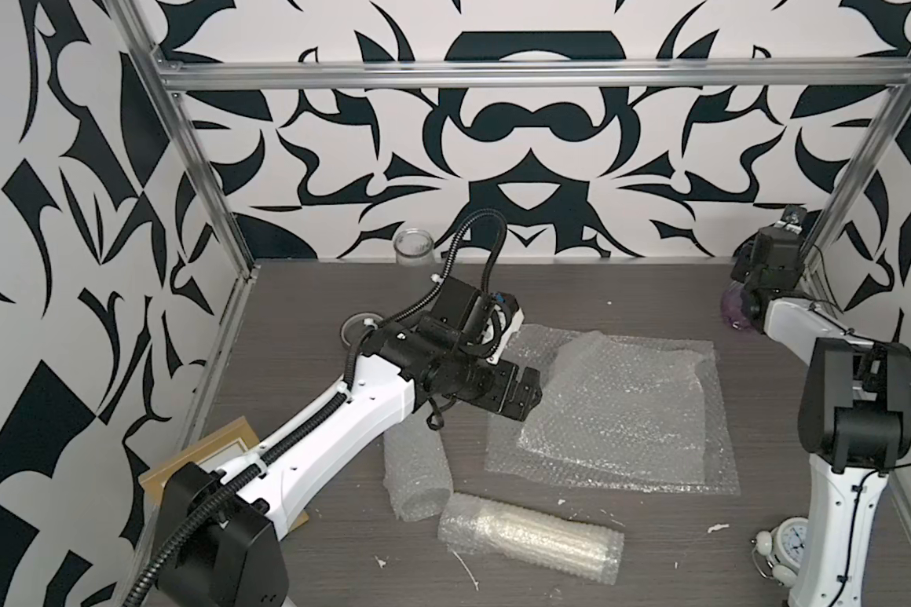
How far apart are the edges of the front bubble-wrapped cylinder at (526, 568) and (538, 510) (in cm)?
8.0
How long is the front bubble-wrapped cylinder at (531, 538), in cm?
25.7
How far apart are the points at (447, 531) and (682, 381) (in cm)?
46.0
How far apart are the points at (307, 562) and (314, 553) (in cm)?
2.1
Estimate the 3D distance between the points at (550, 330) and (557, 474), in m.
0.281
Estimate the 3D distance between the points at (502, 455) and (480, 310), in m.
0.366
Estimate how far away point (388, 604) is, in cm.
83.1
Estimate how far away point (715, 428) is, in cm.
97.8
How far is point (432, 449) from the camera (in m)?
0.883
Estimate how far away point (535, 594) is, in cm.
82.9
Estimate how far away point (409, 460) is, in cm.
86.0
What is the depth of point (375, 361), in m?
0.564
